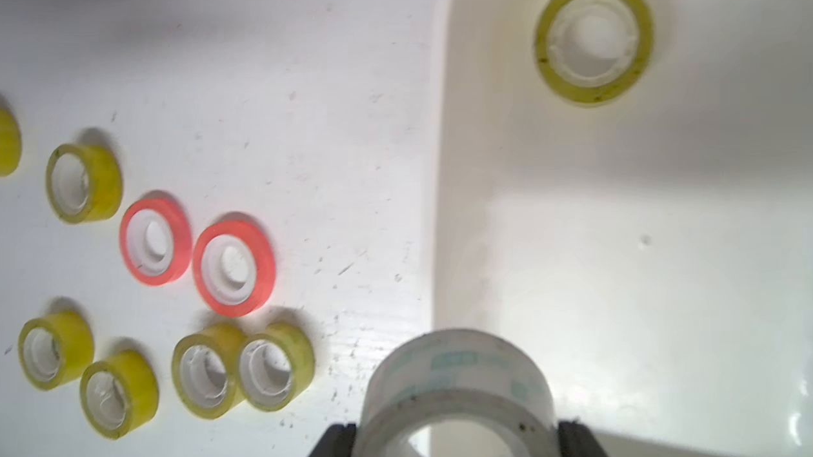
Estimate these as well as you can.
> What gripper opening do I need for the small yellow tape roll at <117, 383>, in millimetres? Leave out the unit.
51
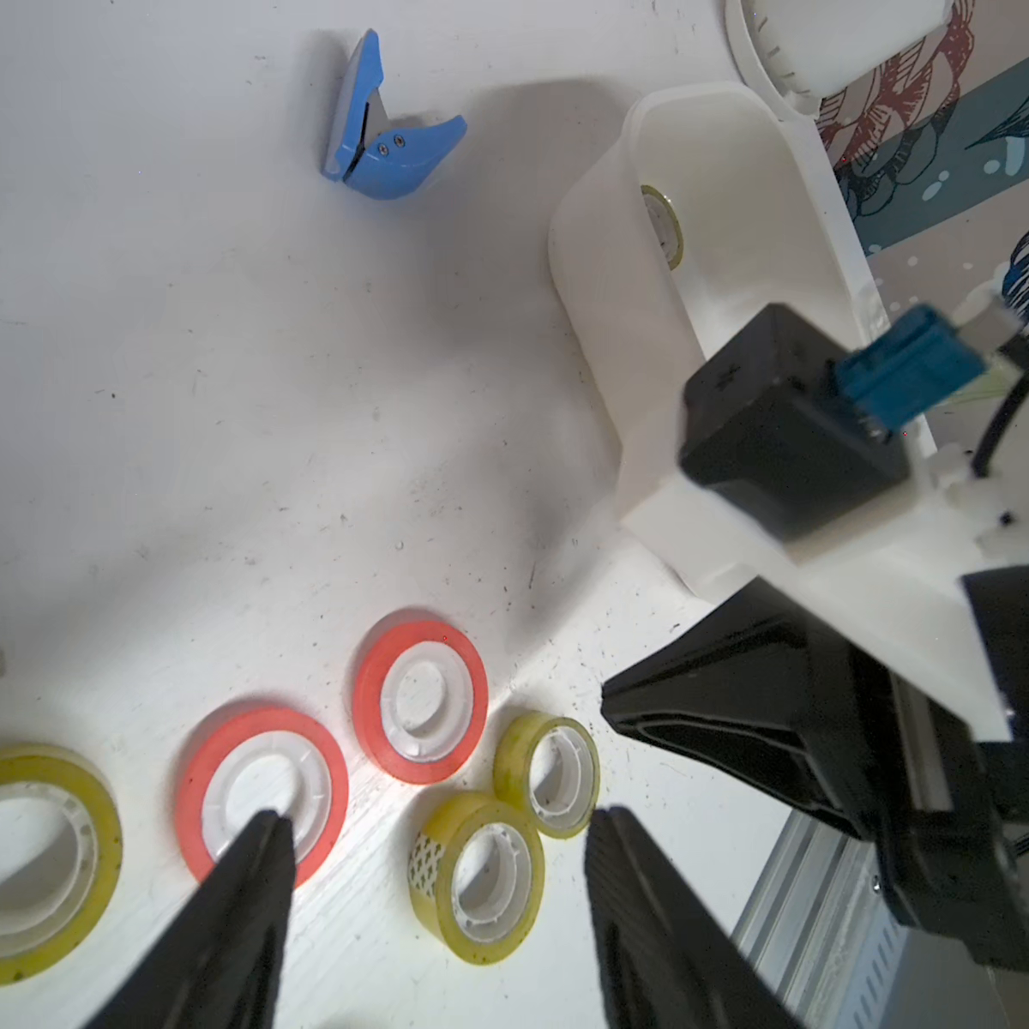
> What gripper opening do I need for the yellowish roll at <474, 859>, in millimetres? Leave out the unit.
53
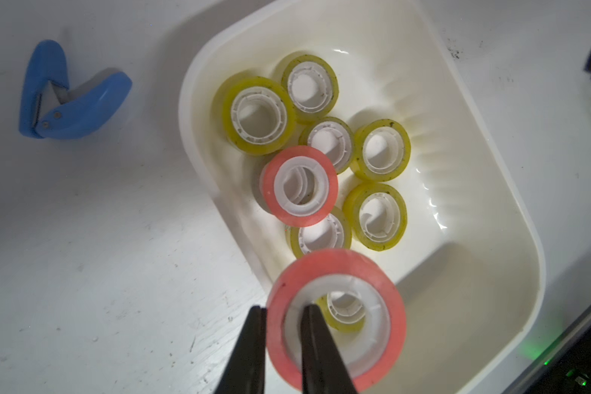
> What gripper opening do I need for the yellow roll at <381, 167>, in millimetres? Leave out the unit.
46
